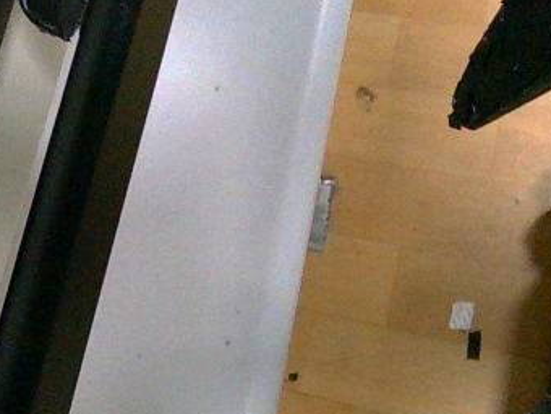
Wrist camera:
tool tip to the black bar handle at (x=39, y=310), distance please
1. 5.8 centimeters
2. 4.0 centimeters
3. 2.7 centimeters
2
